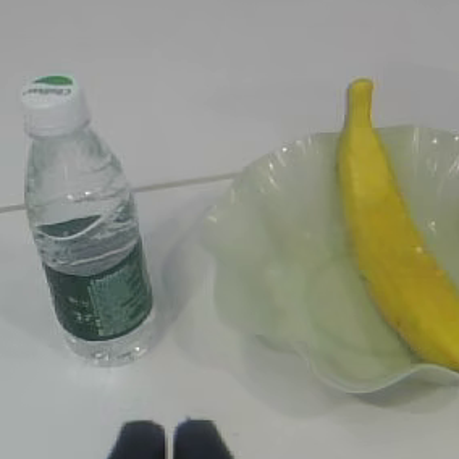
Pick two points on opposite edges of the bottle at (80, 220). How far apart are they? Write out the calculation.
Real size ≈ 5.5 cm
Endpoints: (33, 233), (135, 207)
Size in the image = √((135 - 33)² + (233 - 207)²) = 105 px
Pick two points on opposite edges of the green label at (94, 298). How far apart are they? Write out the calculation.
Real size ≈ 5.5 cm
Endpoints: (55, 308), (149, 285)
Size in the image = √((149 - 55)² + (308 - 285)²) = 97 px
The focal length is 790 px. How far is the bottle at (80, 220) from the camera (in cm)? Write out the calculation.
Depth = focal length × real size / size in the image = 790 × 5.5 / 105 = 41.4 cm
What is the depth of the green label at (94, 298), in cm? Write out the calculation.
Depth = focal length × real size / size in the image = 790 × 5.5 / 97 = 44.8 cm
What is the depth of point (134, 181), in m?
0.611
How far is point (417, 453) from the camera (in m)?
0.407
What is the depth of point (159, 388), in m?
0.460
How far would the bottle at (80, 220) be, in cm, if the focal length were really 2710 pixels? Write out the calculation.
Depth = focal length × real size / size in the image = 2710 × 5.5 / 105 = 142.0 cm
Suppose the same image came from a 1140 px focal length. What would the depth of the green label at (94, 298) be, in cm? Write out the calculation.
Depth = focal length × real size / size in the image = 1140 × 5.5 / 97 = 64.6 cm
